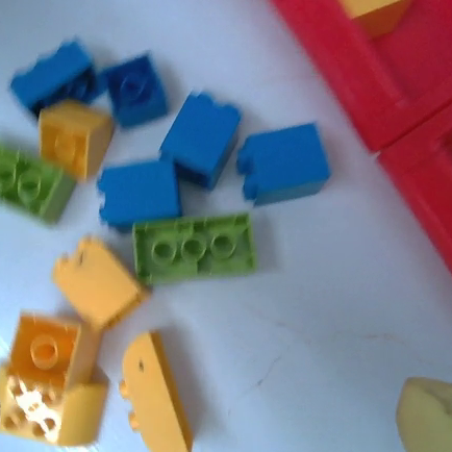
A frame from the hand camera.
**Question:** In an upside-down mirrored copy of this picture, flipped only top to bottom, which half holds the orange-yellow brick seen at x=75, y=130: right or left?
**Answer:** left

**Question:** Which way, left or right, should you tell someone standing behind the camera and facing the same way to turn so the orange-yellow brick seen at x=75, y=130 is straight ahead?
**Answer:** left

